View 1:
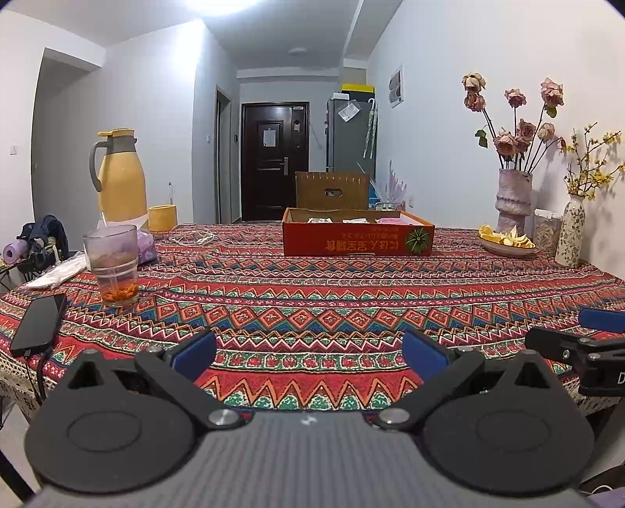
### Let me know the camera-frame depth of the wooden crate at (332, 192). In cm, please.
150.6 centimetres

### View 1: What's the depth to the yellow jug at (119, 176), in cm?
57.8 centimetres

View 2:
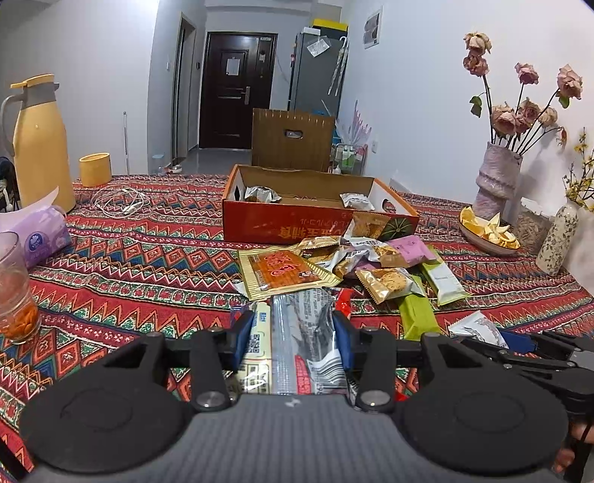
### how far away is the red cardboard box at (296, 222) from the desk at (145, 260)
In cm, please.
23.4 centimetres

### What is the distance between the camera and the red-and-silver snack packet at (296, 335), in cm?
12.8 centimetres

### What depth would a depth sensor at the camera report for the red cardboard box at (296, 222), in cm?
43.3 centimetres

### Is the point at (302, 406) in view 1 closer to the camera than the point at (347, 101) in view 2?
yes

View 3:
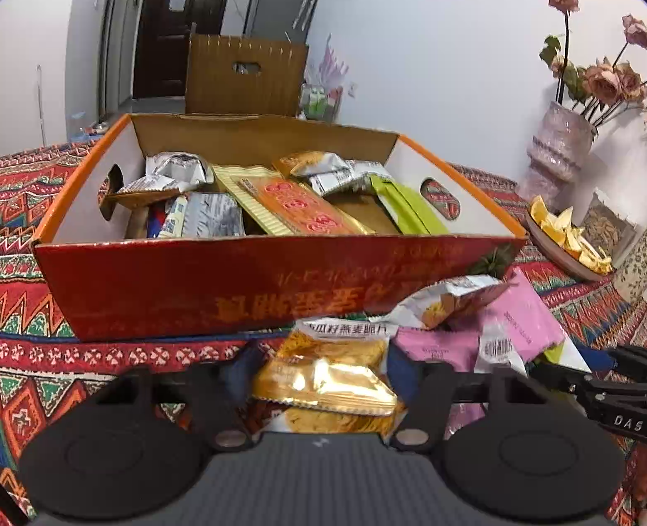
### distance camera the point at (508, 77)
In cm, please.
68.5 centimetres

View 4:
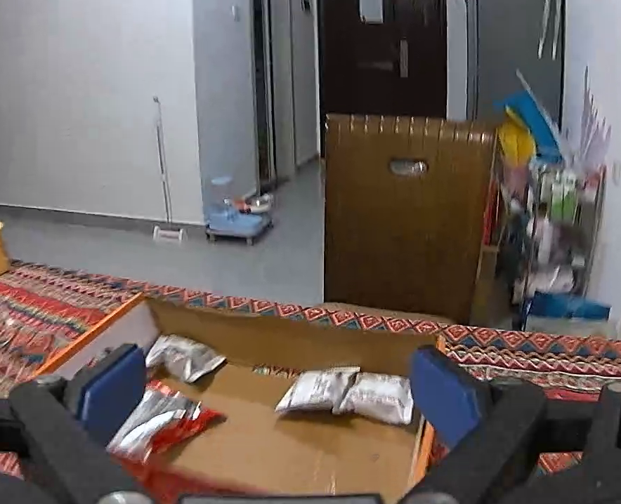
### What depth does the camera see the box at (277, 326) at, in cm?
51.9 centimetres

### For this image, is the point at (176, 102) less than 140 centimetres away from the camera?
no

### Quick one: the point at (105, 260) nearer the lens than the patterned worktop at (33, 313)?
no

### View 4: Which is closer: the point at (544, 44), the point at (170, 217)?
the point at (544, 44)

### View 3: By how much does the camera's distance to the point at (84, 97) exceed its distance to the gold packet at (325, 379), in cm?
172.1 centimetres

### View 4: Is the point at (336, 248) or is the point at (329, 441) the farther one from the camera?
the point at (336, 248)

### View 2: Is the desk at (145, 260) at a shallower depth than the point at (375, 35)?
yes

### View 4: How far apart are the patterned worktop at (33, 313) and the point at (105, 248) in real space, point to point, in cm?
239.9 centimetres

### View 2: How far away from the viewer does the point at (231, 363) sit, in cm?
9.4 centimetres

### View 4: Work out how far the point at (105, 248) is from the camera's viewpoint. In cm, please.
289.7 centimetres

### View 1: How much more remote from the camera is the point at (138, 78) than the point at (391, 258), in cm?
177.0 centimetres

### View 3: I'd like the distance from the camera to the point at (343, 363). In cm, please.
13.5 centimetres

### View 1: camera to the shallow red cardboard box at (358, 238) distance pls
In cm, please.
59.3 centimetres

